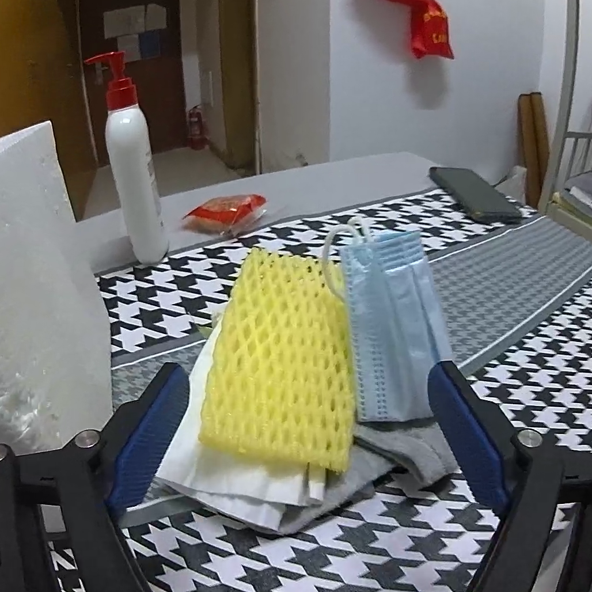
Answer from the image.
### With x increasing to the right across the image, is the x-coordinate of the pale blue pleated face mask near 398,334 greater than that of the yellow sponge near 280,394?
yes

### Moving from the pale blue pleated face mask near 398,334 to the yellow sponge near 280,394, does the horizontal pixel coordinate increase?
no

